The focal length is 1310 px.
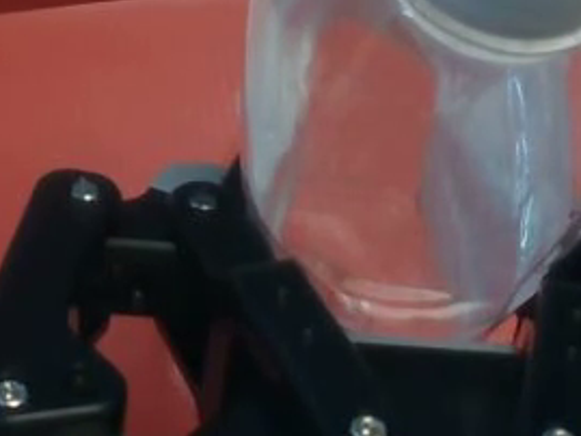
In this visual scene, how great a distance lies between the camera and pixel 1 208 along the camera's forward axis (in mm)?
354

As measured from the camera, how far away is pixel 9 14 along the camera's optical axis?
368mm

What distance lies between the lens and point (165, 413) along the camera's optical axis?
0.347 m

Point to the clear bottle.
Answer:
(430, 158)

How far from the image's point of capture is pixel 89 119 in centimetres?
36.4

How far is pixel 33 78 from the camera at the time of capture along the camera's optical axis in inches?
14.35

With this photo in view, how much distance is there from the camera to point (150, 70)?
371mm

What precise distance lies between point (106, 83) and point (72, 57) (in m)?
0.012

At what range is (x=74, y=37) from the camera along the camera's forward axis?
369mm

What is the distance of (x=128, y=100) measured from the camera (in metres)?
0.368

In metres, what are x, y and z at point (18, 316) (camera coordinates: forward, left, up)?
(0.168, 0.035, -0.013)

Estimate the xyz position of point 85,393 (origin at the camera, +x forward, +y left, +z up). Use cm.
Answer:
(15.9, 2.5, -2.2)
